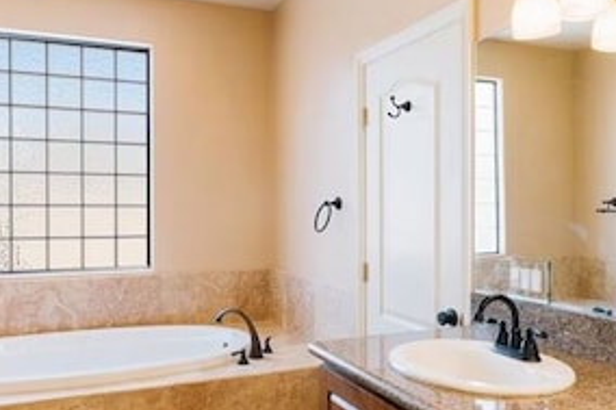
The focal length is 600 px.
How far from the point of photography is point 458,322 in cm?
206

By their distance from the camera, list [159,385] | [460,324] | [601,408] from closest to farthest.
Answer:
[601,408] < [460,324] < [159,385]

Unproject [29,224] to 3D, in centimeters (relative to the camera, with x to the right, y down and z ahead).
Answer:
(-177, 13, 387)

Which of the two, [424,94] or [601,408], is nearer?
[601,408]

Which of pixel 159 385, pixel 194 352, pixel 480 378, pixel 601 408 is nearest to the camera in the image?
pixel 601 408

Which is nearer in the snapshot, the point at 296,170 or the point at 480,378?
the point at 480,378

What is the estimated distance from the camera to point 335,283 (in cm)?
325

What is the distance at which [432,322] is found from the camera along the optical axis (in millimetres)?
2346

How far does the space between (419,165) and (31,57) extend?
2.71 metres

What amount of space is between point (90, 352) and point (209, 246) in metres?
0.99

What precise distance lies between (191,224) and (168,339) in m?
0.77

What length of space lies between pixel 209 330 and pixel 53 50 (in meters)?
2.03

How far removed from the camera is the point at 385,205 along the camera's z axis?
2.73m

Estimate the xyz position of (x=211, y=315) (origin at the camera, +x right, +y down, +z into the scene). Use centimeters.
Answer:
(-64, 76, 404)

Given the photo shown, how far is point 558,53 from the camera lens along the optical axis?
5.78 ft

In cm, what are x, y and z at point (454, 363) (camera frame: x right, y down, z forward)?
(41, 45, 163)

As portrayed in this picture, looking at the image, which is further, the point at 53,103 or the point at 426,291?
the point at 53,103

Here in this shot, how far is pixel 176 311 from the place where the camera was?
155 inches

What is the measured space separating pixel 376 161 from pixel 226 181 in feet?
5.12

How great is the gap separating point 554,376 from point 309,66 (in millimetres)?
2585

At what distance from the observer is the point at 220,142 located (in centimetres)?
410

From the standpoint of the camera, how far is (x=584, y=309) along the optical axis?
1.63m

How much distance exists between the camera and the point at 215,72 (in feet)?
13.4
